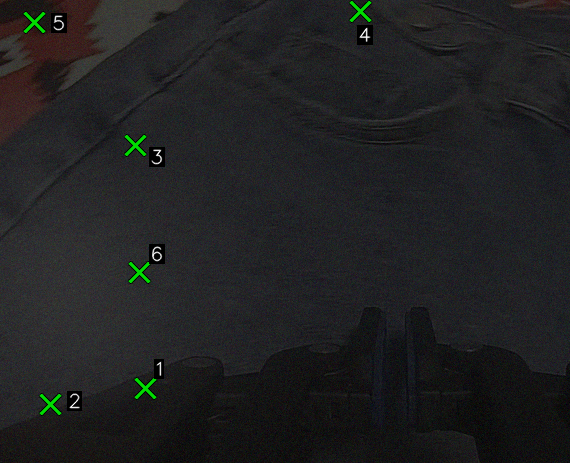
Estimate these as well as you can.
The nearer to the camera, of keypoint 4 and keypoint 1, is keypoint 1.
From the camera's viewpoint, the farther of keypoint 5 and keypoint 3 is keypoint 5.
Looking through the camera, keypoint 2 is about 16 centimetres away.
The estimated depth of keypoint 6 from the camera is 19 centimetres.
